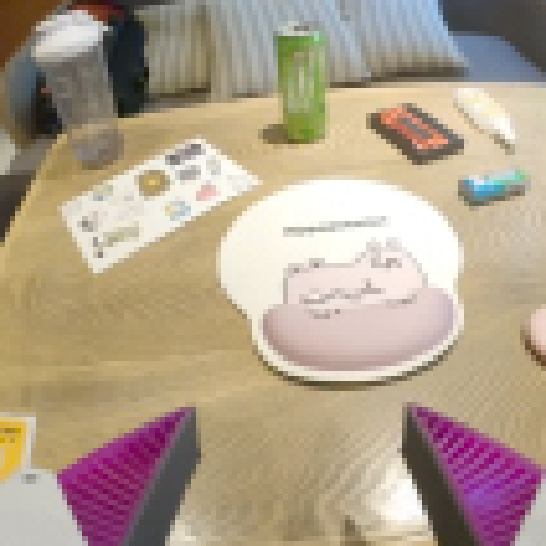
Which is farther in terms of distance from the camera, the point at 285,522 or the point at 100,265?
the point at 100,265

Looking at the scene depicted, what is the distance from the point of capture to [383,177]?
49.8cm

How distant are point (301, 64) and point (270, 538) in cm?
47.4

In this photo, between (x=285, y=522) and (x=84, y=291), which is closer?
(x=285, y=522)

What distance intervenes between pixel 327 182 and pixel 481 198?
0.569 feet

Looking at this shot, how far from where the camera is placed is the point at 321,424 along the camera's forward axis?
12.25 inches

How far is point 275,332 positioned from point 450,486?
0.258 meters

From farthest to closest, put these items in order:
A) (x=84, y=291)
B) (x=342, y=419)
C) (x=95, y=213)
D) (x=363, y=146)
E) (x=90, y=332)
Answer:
(x=363, y=146) → (x=95, y=213) → (x=84, y=291) → (x=90, y=332) → (x=342, y=419)

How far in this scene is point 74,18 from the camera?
45.3 cm

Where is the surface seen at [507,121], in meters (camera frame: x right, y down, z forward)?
(0.321, -0.204, 0.532)

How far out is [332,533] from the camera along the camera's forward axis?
25.5cm

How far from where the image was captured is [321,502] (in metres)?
0.272

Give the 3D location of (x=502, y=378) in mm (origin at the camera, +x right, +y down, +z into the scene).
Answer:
(178, 85, 314)

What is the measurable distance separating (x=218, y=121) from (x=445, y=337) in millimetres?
458

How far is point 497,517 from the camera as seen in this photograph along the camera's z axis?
0.081 meters

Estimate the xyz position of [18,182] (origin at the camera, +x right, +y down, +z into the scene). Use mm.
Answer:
(-485, -162, 743)

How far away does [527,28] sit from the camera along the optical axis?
1151 millimetres

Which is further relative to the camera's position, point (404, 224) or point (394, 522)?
point (404, 224)

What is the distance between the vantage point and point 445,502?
10.1 centimetres

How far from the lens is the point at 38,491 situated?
92 mm

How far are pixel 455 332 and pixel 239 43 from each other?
1.107 m

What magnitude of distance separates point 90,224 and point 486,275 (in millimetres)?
432

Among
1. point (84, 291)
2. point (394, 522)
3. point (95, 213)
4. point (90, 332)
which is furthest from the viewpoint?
point (95, 213)
